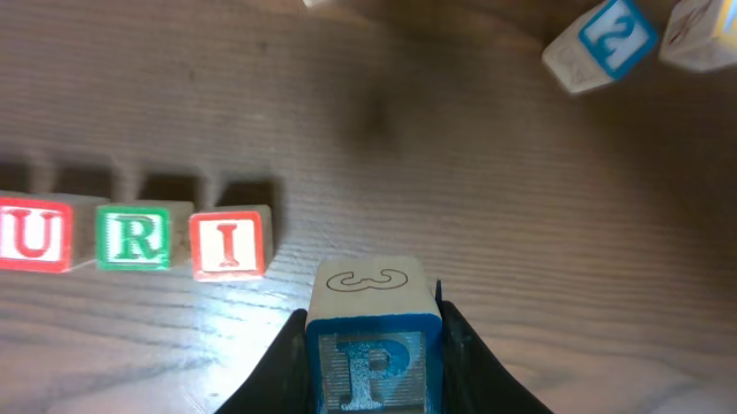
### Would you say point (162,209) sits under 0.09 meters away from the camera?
nope

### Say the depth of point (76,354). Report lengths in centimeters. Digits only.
19.2

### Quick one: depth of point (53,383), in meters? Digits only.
0.192

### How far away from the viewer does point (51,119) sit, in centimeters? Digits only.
18.1

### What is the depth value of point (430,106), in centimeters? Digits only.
19.6

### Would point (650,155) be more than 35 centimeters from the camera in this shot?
nope

